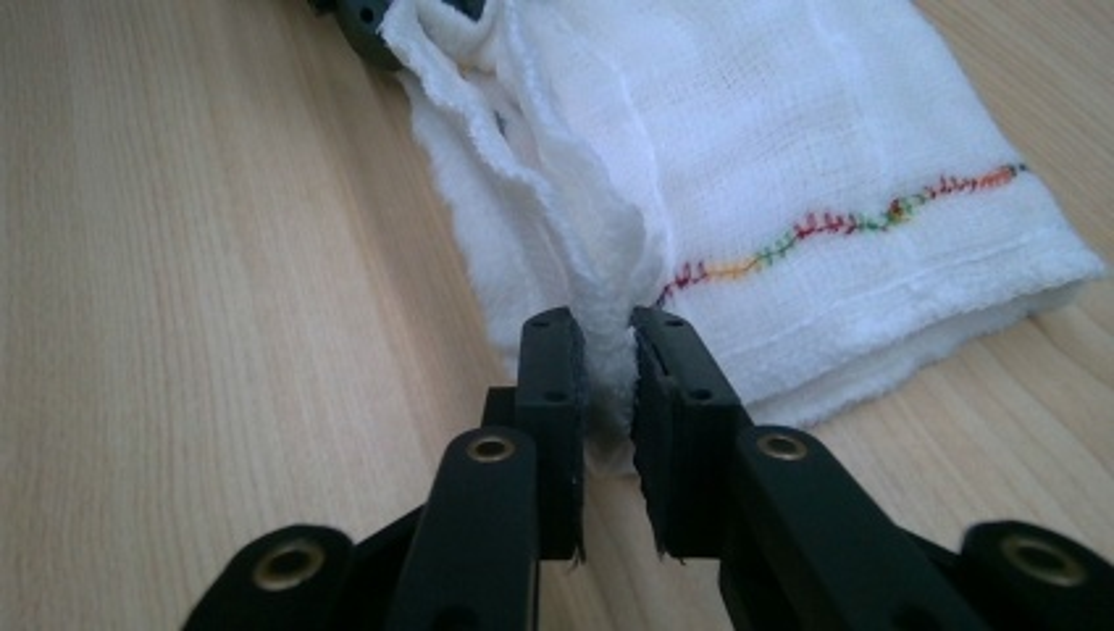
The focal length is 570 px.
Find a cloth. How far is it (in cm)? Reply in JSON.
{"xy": [731, 161], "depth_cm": 12.1}
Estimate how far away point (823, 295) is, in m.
0.105
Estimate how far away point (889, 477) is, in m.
0.122
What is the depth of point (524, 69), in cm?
13.3
